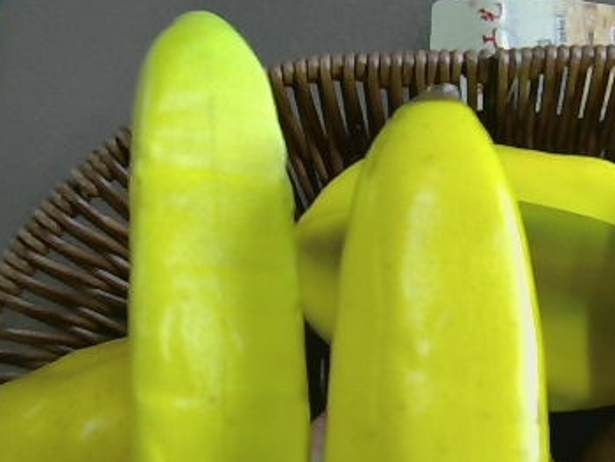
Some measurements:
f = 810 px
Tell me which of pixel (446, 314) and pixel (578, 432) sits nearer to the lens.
pixel (446, 314)
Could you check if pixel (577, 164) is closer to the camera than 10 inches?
yes
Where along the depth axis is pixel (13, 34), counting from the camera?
11.1 inches
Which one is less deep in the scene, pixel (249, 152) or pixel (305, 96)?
pixel (249, 152)
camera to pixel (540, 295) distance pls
7.0 inches
